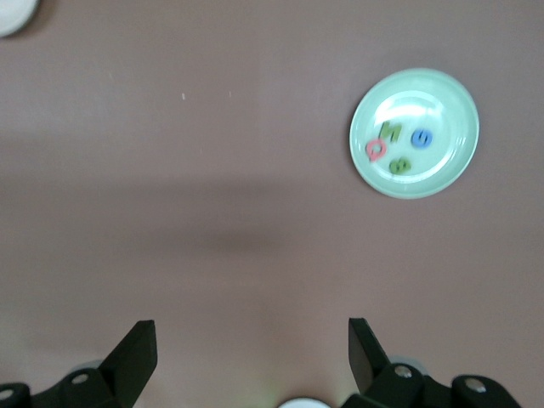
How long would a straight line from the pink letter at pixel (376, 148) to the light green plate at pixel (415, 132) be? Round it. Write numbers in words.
Seven centimetres
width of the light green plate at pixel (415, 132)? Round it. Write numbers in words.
Twenty centimetres
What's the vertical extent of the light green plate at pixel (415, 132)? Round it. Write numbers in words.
Two centimetres
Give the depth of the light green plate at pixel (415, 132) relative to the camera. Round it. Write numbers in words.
Fifty-three centimetres
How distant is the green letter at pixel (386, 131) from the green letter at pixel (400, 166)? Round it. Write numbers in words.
Six centimetres
